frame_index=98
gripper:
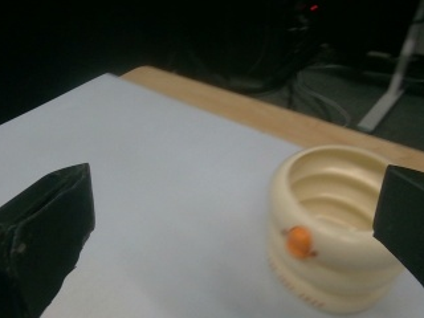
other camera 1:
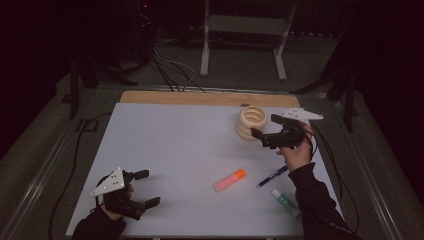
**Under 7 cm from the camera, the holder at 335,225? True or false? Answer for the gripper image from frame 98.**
False

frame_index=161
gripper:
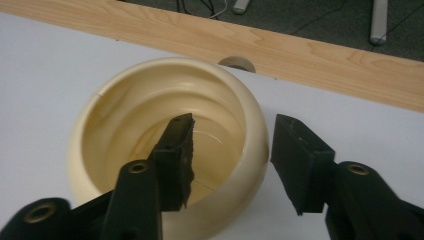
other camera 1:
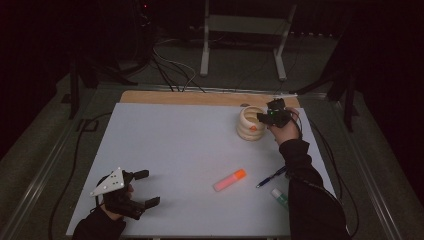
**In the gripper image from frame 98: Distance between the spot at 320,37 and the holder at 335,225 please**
204.2 cm

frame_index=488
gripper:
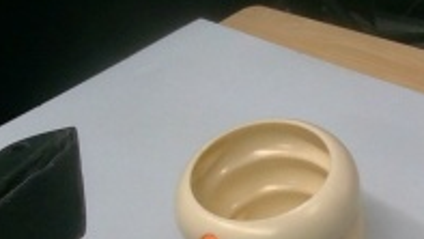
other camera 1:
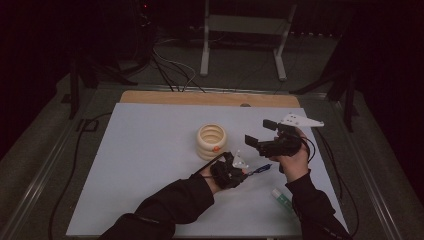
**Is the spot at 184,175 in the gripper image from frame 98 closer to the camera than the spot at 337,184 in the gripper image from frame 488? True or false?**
False

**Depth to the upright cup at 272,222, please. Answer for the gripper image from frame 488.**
22.0 cm

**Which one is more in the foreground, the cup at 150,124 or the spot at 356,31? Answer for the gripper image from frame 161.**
The cup at 150,124

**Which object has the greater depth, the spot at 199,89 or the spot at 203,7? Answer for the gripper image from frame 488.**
The spot at 203,7

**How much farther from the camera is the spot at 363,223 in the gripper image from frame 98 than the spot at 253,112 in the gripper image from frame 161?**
16.2 cm

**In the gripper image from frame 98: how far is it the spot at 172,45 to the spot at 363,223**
155.8 cm

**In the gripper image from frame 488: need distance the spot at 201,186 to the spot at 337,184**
8.5 cm

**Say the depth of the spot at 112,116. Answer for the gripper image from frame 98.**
48.7 cm

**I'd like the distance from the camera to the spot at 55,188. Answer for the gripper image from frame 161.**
18.8 cm

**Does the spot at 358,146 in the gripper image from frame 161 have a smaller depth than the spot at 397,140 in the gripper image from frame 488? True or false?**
True

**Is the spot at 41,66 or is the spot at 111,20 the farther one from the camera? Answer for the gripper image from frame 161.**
The spot at 111,20

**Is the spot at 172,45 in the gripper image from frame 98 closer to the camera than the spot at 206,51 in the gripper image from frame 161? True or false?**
False

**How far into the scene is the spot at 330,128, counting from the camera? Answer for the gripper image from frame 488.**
41.7 cm

